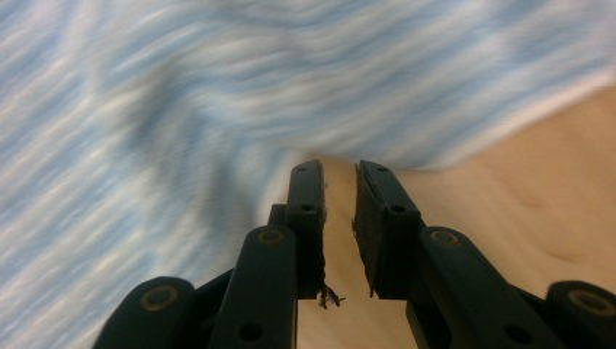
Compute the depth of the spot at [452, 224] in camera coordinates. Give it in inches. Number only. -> 6
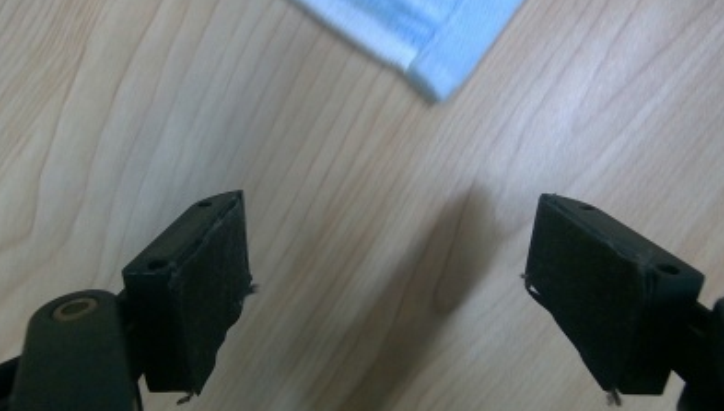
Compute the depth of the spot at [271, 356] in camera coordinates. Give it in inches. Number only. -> 5
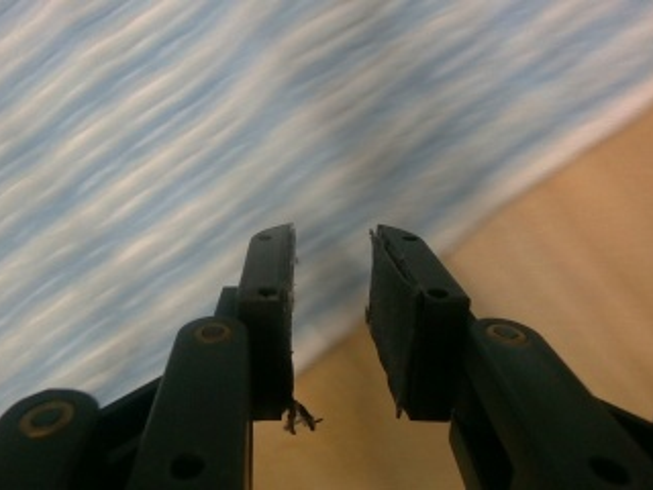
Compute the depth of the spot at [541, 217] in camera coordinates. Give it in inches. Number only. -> 6
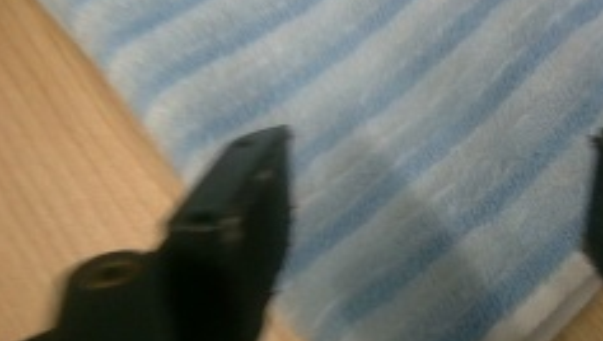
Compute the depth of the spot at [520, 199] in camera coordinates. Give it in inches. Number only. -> 5
